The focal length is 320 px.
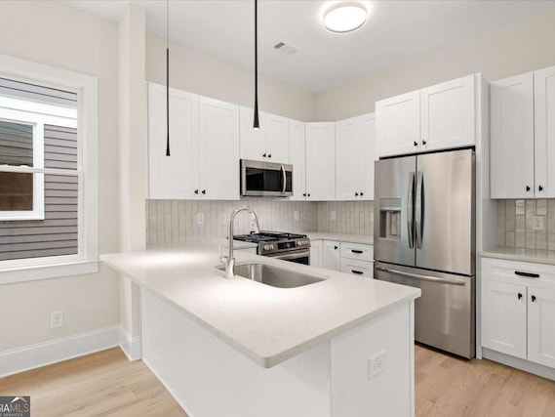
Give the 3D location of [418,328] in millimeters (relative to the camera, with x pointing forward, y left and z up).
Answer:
(2900, -1307, -1107)

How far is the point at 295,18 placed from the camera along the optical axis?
2.80 meters

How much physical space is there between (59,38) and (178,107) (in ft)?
3.41

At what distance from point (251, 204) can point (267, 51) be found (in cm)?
176

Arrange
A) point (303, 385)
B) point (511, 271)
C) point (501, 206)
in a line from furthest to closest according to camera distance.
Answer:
1. point (501, 206)
2. point (511, 271)
3. point (303, 385)

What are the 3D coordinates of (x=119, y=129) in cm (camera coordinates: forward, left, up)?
(284, 142, 71)

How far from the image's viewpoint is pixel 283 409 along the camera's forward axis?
127 centimetres

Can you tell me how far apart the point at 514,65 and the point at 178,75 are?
3260 mm

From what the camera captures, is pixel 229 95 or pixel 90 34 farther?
pixel 229 95

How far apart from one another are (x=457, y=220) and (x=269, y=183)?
6.36ft

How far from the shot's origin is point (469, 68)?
10.5 feet

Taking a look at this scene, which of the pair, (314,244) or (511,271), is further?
(314,244)

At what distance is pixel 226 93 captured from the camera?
3.73m

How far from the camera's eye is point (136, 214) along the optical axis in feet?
8.77

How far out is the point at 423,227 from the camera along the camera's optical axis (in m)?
2.81

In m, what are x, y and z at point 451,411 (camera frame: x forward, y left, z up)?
(1.97, -1.09, -1.27)

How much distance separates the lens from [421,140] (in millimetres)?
2960

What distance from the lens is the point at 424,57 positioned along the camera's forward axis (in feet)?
11.5

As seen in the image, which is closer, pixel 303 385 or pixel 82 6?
pixel 303 385

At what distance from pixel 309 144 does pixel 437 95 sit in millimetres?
1627

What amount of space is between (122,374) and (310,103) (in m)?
4.01

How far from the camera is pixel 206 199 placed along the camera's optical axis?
3272mm

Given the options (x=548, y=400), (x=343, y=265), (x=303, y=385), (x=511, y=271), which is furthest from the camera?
(x=343, y=265)
